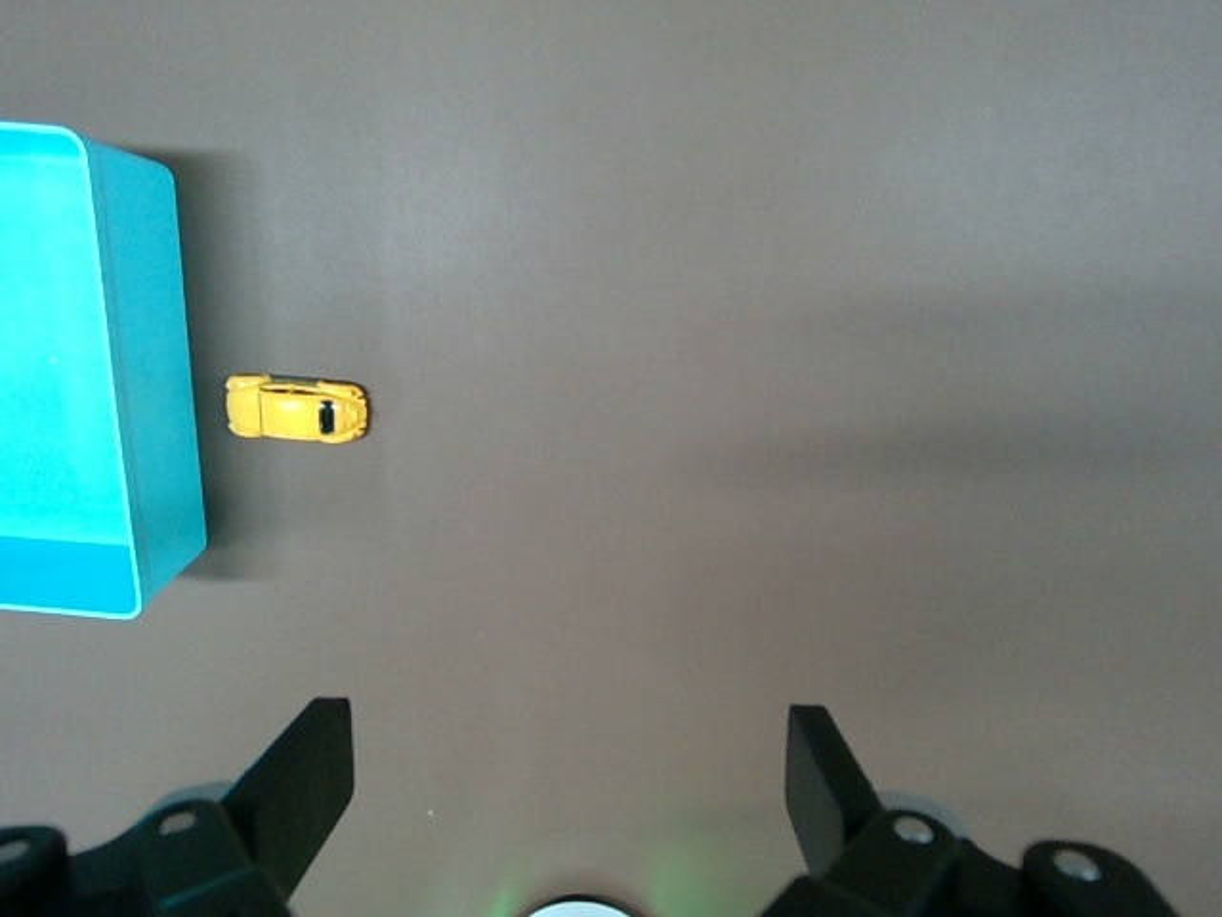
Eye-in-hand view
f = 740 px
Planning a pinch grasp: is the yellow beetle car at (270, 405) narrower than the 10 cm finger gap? Yep
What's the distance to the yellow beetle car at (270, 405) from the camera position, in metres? About 0.540 m from the camera.
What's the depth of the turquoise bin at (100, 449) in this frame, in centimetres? Looks like 59.1 cm.
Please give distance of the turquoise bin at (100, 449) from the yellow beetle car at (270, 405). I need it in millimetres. My estimate is 173 mm.
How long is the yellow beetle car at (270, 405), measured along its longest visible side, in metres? Maybe 0.102 m.
